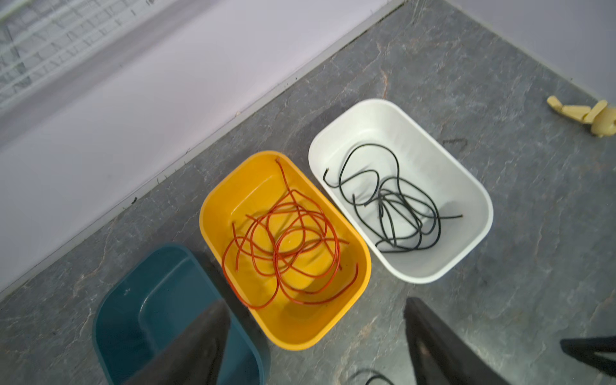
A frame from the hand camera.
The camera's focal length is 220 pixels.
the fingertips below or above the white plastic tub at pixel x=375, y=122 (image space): below
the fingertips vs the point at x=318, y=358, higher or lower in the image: higher
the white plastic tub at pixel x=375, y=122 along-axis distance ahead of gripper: 322 mm
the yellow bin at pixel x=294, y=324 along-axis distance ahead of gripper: 131 mm
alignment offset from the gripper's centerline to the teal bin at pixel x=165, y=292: 240 mm left, 215 mm down
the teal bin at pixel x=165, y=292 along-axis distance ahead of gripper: 191 mm
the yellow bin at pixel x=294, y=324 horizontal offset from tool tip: 23 mm left
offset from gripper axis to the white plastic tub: 115 mm right, 17 mm up
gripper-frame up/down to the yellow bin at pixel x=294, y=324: 206 mm down
